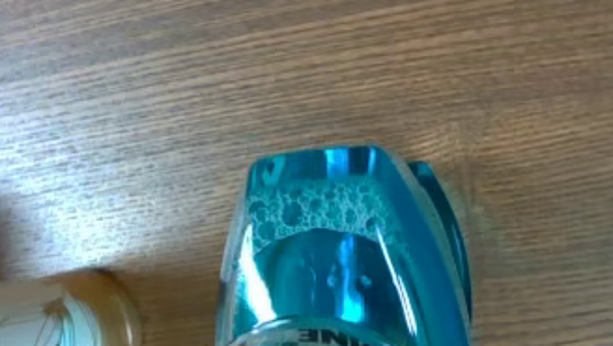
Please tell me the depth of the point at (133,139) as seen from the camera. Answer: 0.240 meters.
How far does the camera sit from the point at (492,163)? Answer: 0.207 meters.
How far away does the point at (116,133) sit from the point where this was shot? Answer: 0.242 meters.
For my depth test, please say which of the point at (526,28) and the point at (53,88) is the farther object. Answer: The point at (53,88).
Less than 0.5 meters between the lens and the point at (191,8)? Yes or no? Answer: Yes.
